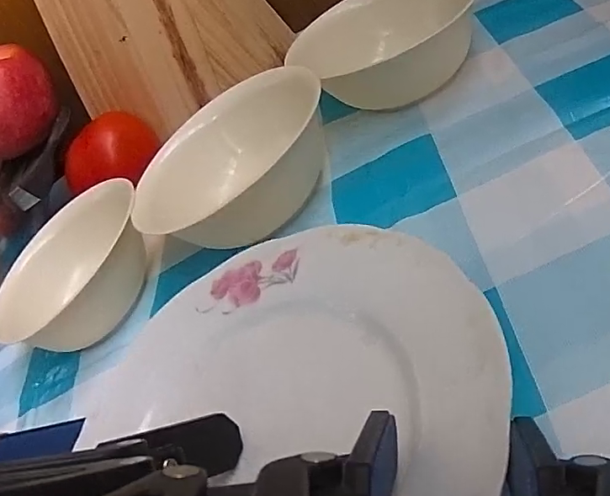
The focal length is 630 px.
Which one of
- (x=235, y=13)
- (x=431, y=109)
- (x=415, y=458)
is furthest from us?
(x=235, y=13)

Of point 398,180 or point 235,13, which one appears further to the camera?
point 235,13

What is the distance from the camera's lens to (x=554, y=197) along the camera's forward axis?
8.99 inches

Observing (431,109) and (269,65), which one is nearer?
(431,109)

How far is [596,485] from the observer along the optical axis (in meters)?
0.081

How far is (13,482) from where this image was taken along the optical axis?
0.391 ft

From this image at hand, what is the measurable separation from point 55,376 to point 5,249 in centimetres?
11.6

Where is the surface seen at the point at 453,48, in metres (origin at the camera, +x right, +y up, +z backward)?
(0.072, 0.102, -0.301)

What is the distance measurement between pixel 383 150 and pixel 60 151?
0.791 feet

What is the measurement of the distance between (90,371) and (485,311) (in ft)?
0.779

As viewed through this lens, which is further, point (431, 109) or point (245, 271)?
point (431, 109)

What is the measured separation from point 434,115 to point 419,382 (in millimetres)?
187

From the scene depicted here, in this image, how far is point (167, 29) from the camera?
389mm

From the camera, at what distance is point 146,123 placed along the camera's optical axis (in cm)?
42.7

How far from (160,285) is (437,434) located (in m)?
0.225

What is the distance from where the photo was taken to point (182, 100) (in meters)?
0.427

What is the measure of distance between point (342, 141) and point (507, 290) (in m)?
0.155

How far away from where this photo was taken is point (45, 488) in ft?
0.389

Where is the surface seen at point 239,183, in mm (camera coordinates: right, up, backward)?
(-37, 36, -350)

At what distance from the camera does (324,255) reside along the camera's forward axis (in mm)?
210

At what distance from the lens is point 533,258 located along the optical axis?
21.4 centimetres

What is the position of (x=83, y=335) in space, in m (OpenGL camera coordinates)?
(-0.118, -0.043, -0.314)

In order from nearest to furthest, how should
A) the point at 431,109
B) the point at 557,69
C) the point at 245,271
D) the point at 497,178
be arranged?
the point at 245,271 → the point at 497,178 → the point at 557,69 → the point at 431,109
